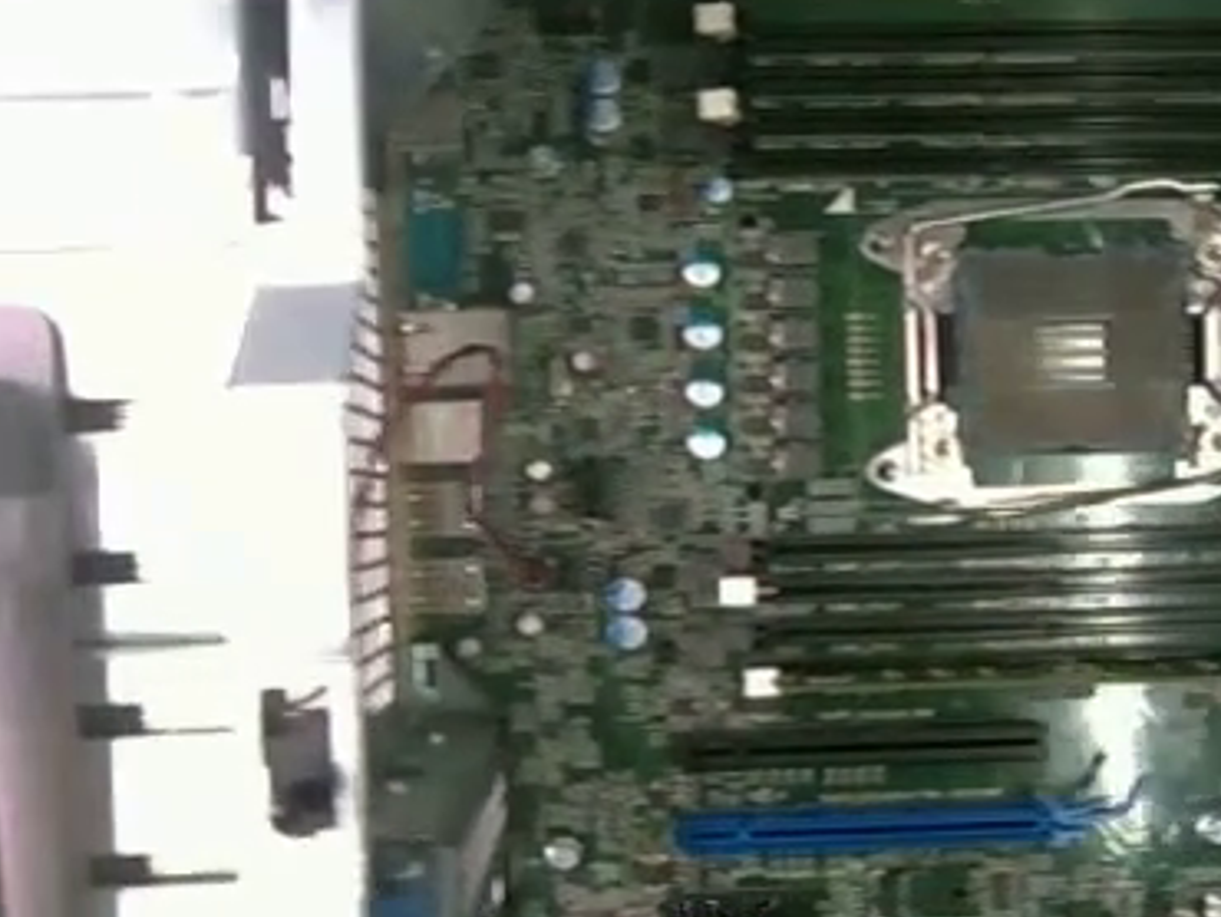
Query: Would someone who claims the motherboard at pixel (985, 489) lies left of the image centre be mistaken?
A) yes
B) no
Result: A
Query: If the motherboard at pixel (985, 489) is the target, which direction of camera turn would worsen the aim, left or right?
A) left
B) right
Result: A
